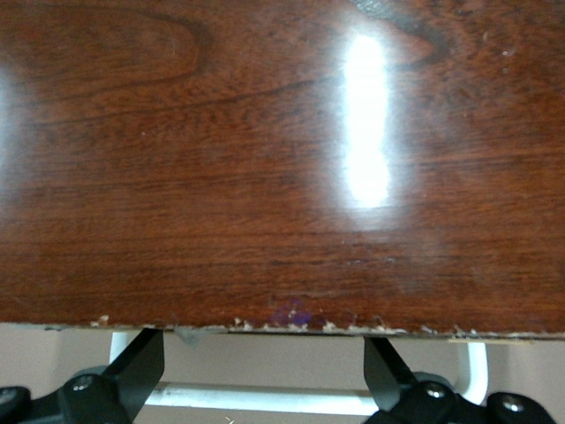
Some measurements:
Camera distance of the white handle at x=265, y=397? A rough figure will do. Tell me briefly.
In this image, the depth of the white handle at x=265, y=397 is roughly 15 centimeters.
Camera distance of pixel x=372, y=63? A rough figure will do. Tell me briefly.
In this image, the depth of pixel x=372, y=63 is roughly 12 centimeters.
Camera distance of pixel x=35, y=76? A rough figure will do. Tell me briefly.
In this image, the depth of pixel x=35, y=76 is roughly 13 centimeters.
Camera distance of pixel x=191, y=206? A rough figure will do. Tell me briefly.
In this image, the depth of pixel x=191, y=206 is roughly 11 centimeters.
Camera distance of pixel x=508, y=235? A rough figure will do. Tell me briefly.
In this image, the depth of pixel x=508, y=235 is roughly 10 centimeters.
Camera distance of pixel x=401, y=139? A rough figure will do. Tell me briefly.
In this image, the depth of pixel x=401, y=139 is roughly 11 centimeters.
